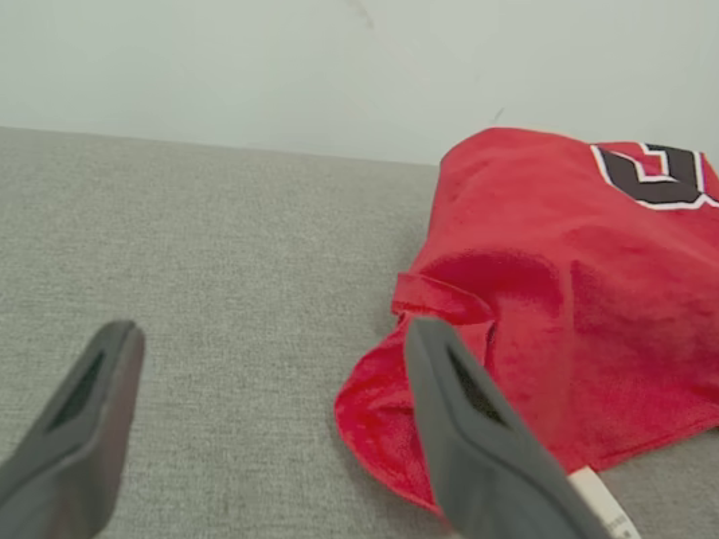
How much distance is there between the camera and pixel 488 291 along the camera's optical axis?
253mm

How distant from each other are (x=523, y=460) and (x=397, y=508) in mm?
156

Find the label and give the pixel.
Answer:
(608,510)

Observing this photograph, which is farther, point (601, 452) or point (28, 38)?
point (28, 38)

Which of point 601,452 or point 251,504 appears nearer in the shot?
point 251,504

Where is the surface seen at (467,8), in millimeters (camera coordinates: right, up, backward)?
(98, 241, -621)

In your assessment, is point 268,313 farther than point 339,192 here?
No

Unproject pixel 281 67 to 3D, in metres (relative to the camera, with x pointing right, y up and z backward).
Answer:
(-0.073, 0.190, -0.612)

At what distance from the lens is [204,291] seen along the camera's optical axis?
291 mm

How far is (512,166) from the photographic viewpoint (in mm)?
286

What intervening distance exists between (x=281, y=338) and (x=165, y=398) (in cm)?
5.6

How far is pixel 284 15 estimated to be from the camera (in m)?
0.587

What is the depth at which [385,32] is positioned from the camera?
2.019ft

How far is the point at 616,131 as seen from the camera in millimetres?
719

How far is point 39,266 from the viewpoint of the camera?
0.930ft

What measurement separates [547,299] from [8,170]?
30.8 cm

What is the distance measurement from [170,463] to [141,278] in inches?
3.97

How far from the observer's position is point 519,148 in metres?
0.300
